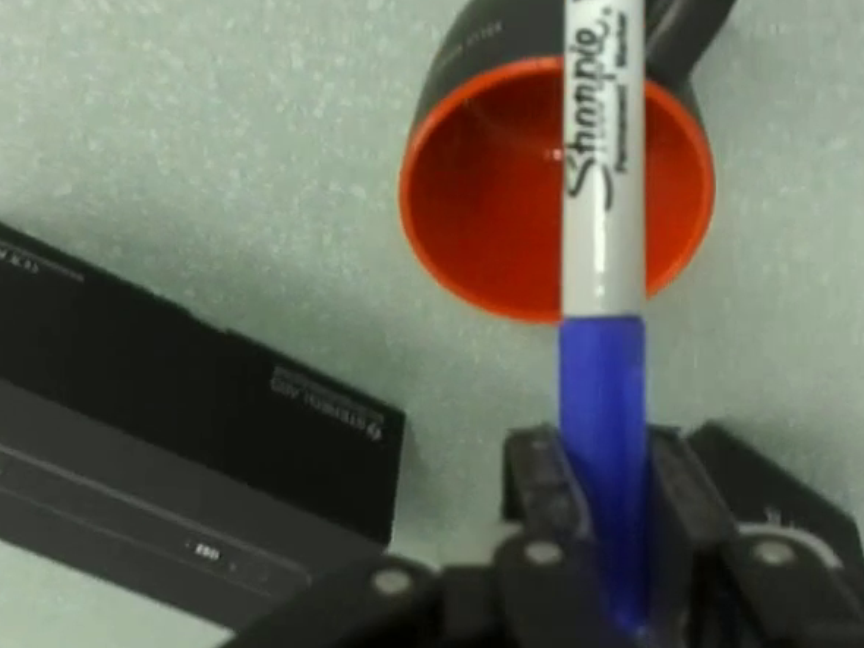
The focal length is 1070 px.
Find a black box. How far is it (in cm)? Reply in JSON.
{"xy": [104, 431], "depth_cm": 41.2}
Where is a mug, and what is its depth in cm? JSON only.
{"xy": [482, 160], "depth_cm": 35.4}
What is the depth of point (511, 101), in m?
0.361
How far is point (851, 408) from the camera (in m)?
0.470
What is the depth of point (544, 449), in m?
0.159
